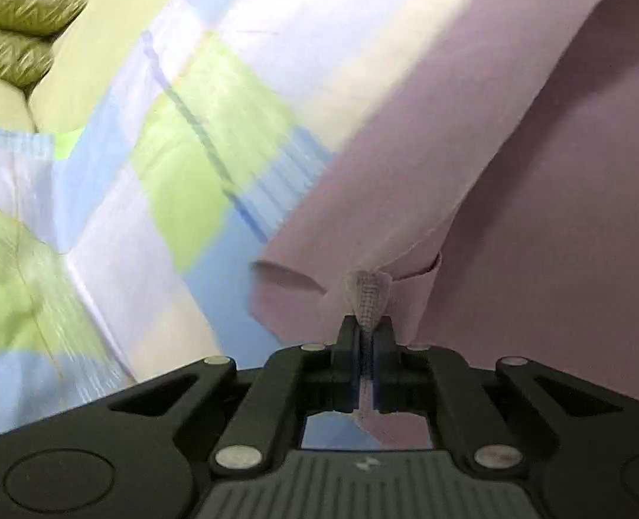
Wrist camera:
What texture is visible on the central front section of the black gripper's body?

It has a series of parallel raised ridges.

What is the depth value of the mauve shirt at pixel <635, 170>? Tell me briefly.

Somewhere near 16.5 centimeters.

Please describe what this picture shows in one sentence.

A black gripper pinches part of a mauve fabric item lying beside a patchwork-patterned cloth in blue, green, white and cream.

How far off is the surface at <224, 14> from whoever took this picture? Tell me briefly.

Around 35.3 centimeters.

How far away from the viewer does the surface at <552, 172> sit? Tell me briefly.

About 18.6 centimeters.

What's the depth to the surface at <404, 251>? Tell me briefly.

Approximately 16.3 centimeters.

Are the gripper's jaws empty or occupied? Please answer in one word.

Occupied

